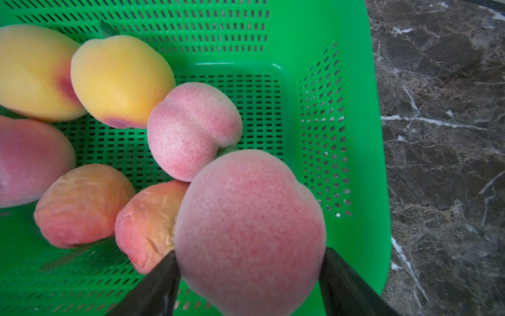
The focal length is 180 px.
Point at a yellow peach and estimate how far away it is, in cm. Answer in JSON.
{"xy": [123, 79], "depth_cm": 14.6}
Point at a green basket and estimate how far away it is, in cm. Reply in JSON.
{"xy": [284, 55], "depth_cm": 20.5}
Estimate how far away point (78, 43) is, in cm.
17.7
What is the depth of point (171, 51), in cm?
20.5
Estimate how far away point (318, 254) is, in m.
0.080
